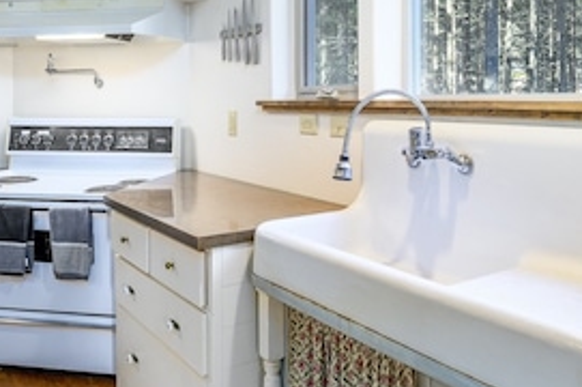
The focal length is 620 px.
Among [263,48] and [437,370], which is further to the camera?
[263,48]

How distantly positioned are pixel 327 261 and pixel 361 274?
12 centimetres

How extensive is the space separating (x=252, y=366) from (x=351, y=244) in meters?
0.41

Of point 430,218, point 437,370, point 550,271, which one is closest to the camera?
point 437,370

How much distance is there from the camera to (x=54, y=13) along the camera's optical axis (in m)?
2.72

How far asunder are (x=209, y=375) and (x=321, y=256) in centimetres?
56

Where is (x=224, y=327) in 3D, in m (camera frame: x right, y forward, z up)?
(-0.17, 1.66, -0.33)

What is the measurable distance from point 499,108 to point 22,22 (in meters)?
2.22

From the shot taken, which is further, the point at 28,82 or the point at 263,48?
the point at 28,82

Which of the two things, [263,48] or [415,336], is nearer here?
[415,336]

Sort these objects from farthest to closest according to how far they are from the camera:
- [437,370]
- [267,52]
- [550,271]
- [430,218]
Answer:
[267,52], [430,218], [550,271], [437,370]

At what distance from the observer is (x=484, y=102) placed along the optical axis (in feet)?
5.19

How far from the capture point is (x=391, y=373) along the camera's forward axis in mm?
1324

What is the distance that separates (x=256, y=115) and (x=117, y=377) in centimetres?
110

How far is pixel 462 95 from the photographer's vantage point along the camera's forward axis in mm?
1775

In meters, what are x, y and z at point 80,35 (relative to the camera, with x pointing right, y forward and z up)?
(-0.94, 2.69, 0.71)

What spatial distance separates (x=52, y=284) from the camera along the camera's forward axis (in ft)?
8.38

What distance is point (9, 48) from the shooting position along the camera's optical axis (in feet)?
10.4

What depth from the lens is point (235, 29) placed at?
8.60ft

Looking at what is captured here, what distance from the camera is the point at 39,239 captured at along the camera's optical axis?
2526 mm

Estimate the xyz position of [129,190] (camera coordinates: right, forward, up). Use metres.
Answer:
(-0.60, 2.36, 0.02)

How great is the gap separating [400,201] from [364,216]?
0.45 ft

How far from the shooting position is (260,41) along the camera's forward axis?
2.47 meters
